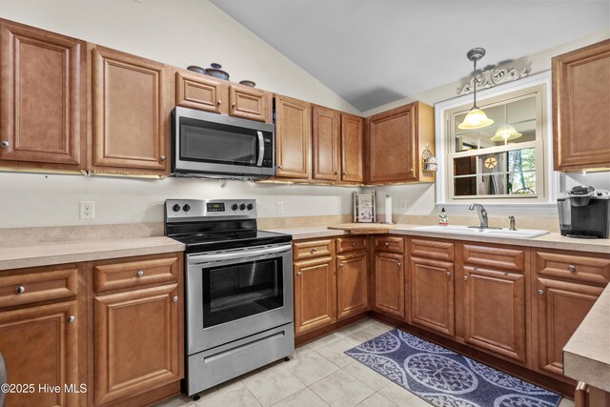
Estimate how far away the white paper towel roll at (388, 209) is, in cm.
332.6
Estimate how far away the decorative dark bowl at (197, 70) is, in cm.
225.2
